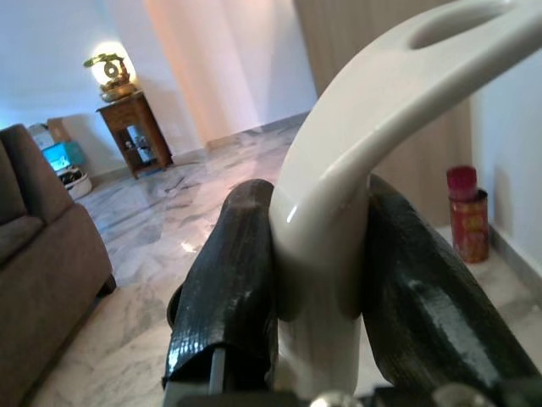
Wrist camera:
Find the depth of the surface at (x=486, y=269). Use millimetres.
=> Roughly 1049 millimetres from the viewpoint.
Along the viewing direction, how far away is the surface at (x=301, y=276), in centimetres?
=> 6.9 centimetres or so.
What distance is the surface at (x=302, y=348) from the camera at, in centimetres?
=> About 8.2 centimetres from the camera.
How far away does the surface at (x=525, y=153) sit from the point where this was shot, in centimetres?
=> That's 84.2 centimetres.
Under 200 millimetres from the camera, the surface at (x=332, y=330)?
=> Yep
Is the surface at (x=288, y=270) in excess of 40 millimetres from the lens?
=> Yep
